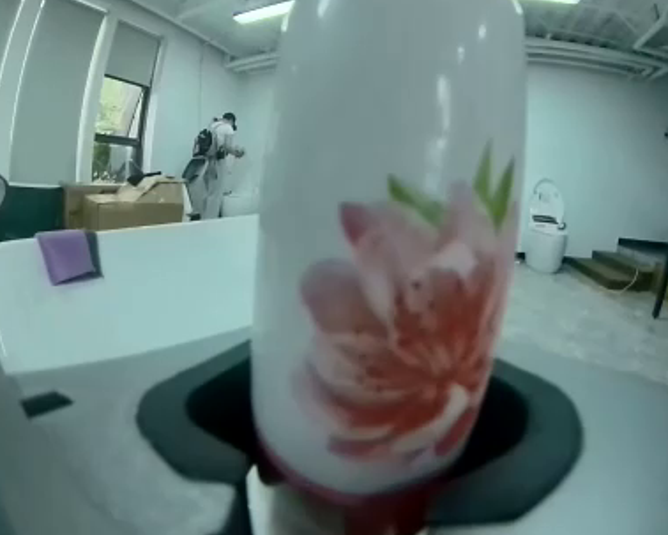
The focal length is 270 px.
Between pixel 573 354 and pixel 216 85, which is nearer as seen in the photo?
pixel 573 354

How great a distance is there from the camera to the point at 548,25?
151.6cm

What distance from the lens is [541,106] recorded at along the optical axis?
6.731 feet

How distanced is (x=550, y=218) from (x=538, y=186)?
14.90 inches

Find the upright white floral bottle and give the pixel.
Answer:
(393, 191)

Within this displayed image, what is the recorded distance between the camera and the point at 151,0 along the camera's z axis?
5.673 ft

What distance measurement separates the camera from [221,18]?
2254mm

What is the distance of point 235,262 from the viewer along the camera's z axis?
2.812 ft

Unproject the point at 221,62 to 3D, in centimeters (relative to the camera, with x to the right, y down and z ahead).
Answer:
(-169.2, -277.3, 295.8)

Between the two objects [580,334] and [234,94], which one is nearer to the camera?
[580,334]

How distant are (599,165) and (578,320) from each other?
210.6cm

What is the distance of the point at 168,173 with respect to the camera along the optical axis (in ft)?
9.709

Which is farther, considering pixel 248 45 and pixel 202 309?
pixel 248 45

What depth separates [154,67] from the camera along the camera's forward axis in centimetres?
234.0

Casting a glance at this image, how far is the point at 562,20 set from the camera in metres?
1.361

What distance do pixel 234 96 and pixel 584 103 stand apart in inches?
182.93

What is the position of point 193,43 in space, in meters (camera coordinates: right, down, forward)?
(-1.943, -2.749, 2.513)

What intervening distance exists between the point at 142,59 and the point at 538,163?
4.734 m
